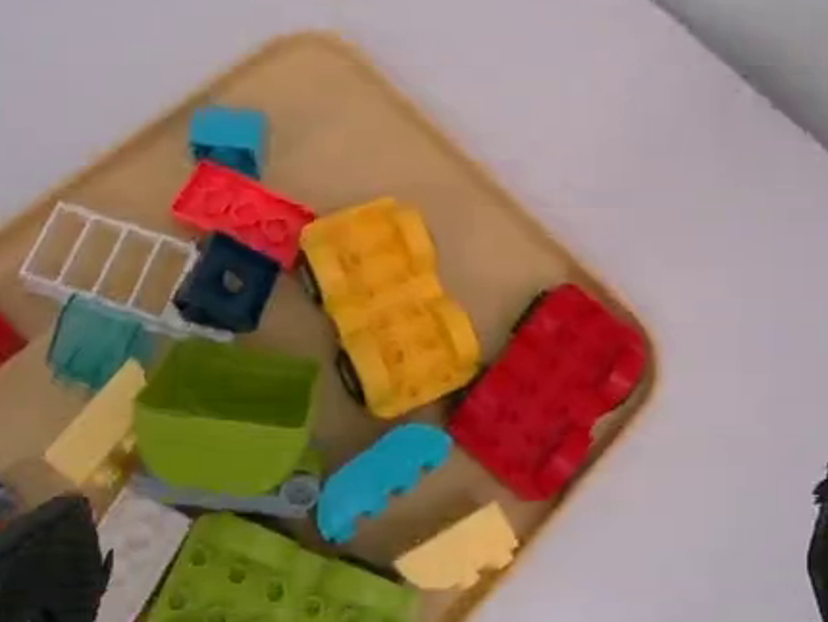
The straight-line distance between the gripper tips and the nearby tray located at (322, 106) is 13 inches.
